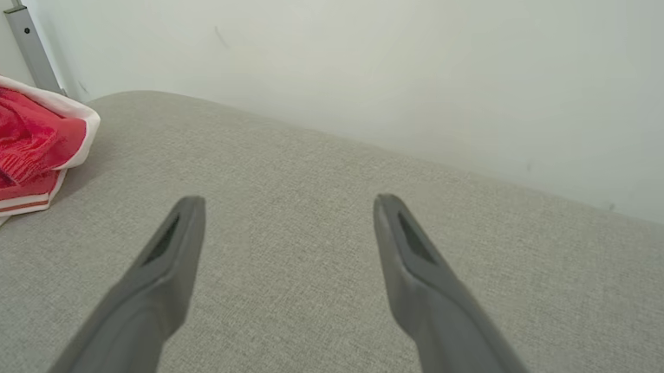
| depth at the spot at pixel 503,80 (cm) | 44.0 |
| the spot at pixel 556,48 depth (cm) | 40.0 |
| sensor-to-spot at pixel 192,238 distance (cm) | 9.0 |
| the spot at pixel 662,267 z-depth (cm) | 27.2 |
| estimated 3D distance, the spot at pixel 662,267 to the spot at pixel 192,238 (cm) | 29.9 |
